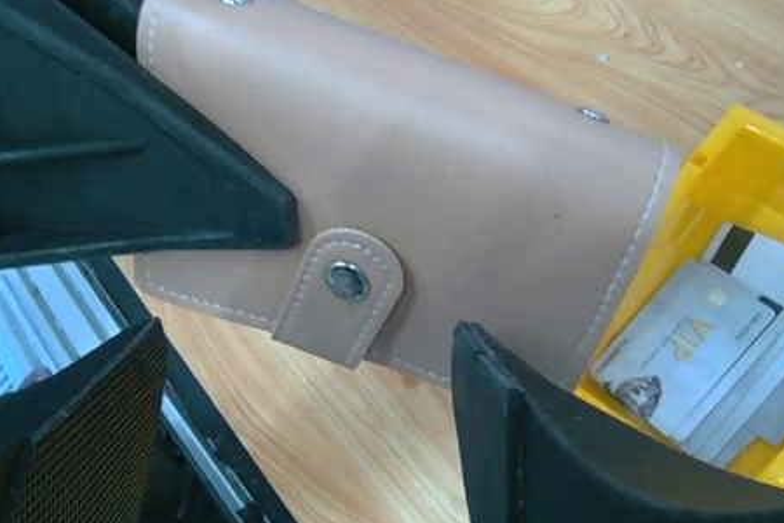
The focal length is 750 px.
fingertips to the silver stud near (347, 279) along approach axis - 1.3 cm
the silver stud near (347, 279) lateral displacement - right: 0.8 cm
